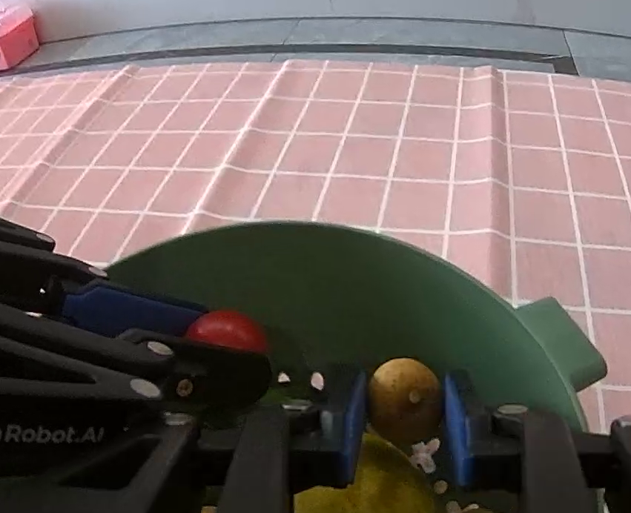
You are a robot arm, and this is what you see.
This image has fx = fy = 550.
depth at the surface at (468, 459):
9 centimeters
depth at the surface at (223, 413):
15 centimeters
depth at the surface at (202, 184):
36 centimeters
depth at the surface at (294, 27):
156 centimeters
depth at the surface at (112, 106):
46 centimeters
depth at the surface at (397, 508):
14 centimeters
